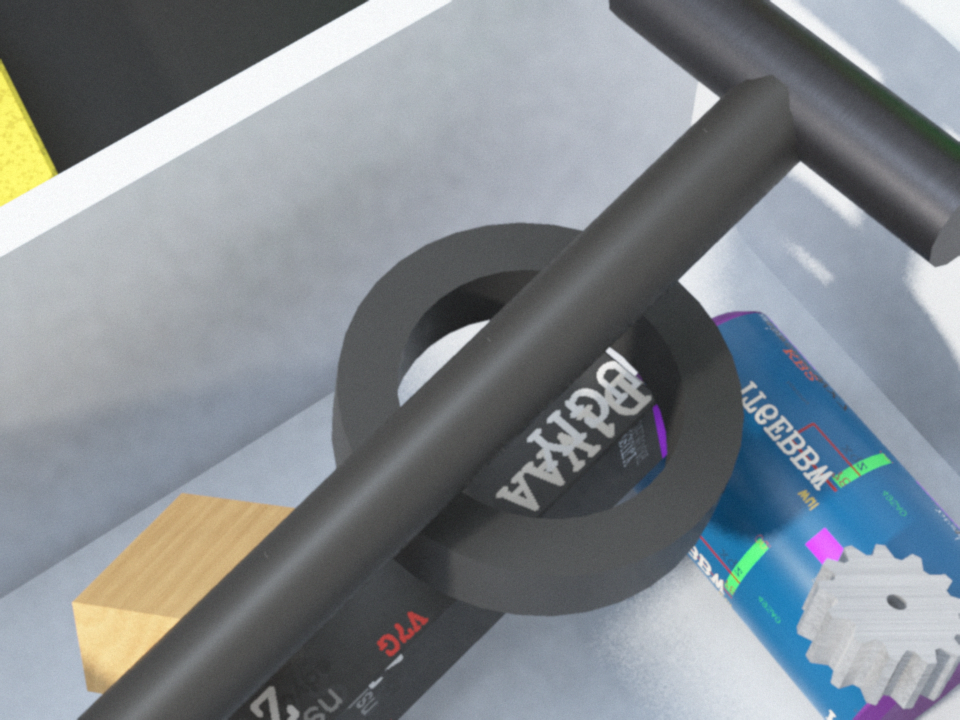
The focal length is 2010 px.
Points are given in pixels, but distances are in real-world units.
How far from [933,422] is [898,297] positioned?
0.049 metres

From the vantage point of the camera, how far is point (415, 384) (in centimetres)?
66.2

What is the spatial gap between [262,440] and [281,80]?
16.9cm

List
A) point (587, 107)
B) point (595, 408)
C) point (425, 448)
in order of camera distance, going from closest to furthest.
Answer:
point (425, 448)
point (595, 408)
point (587, 107)

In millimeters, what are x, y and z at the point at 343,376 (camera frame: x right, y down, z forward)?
(-35, 4, 521)

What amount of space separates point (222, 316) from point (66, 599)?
0.113 metres

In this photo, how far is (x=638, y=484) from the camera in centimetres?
60.7

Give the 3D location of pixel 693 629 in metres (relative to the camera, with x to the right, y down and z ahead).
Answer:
(0.066, 0.083, 0.621)

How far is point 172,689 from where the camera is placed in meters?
0.465

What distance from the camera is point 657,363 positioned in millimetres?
549

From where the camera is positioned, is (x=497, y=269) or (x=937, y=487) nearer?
(x=497, y=269)

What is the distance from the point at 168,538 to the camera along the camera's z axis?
52.8 cm

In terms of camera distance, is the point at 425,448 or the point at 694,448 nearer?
the point at 425,448

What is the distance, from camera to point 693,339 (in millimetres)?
541

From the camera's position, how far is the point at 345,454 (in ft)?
1.701

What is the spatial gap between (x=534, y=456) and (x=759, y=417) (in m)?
0.072

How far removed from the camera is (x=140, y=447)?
23.90 inches

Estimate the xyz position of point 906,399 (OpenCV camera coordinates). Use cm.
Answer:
(13.8, 1.3, 64.9)

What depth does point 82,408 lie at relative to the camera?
56.8 cm

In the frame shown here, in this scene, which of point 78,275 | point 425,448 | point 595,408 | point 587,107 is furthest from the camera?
point 587,107

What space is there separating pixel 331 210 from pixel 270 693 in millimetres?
136

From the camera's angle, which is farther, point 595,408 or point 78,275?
point 595,408

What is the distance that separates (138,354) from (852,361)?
241 millimetres
